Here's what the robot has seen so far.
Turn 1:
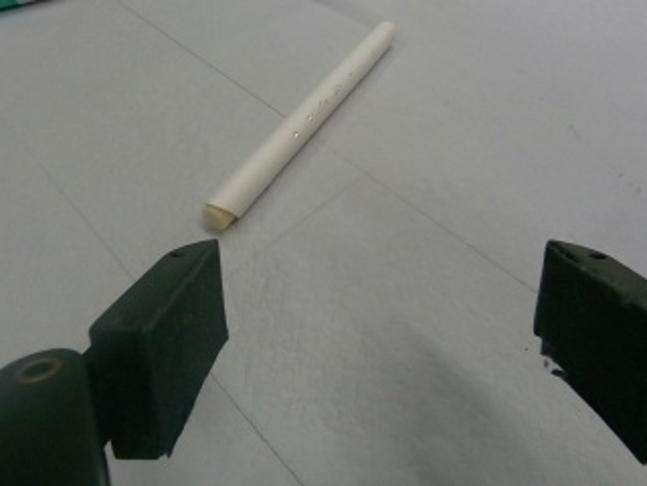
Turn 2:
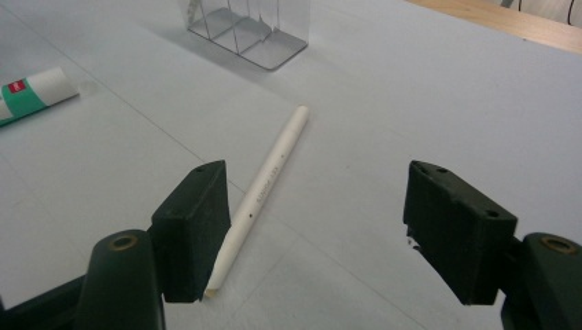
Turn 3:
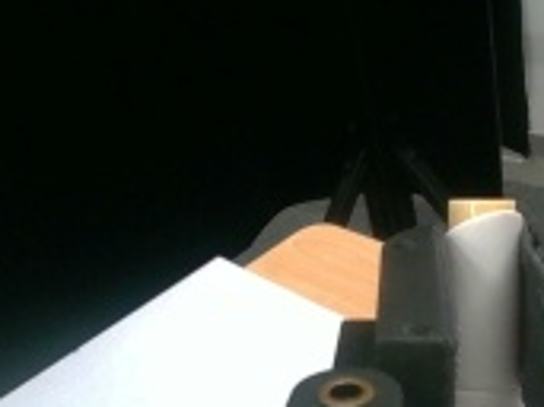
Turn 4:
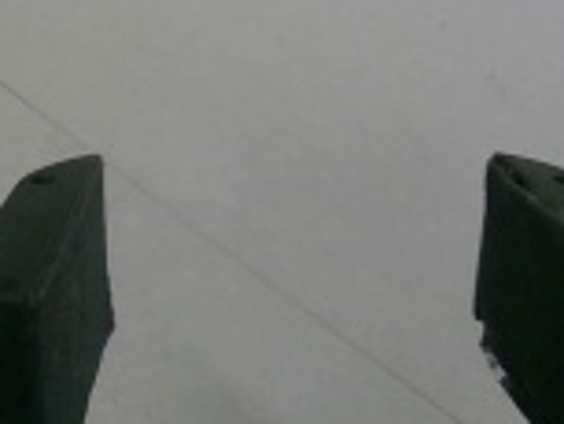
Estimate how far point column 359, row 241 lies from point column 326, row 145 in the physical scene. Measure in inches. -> approx. 1 inch
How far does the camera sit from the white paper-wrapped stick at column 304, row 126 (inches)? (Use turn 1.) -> approx. 7 inches
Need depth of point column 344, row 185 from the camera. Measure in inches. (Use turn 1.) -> approx. 7 inches
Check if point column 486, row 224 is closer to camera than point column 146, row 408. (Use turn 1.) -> no
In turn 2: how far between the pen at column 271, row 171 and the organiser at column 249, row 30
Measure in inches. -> approx. 5 inches
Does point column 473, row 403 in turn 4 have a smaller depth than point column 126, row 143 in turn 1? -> yes
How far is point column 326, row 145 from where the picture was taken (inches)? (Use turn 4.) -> approx. 8 inches
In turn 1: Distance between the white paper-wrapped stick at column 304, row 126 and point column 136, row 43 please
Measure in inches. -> approx. 5 inches
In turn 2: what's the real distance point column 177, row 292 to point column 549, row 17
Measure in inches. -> approx. 79 inches
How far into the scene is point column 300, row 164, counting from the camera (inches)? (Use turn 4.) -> approx. 8 inches
